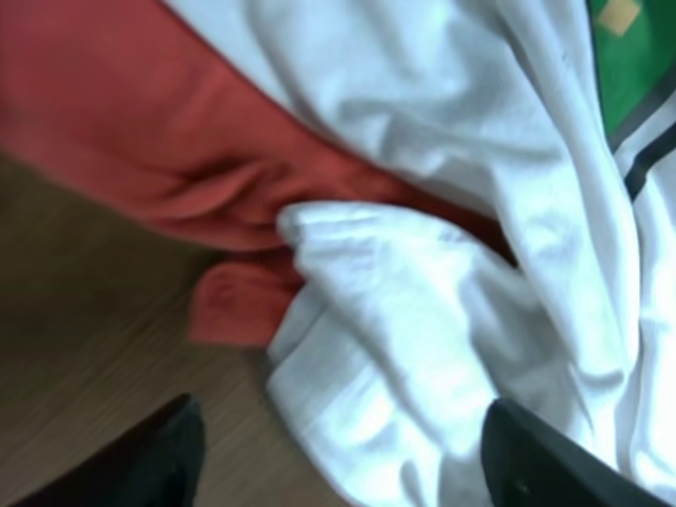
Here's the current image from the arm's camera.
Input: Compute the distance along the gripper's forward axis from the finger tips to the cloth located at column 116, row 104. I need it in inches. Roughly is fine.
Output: 3 in.
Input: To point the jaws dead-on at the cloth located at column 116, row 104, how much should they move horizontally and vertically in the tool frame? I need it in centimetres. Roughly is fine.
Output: 7 cm left and 5 cm up.
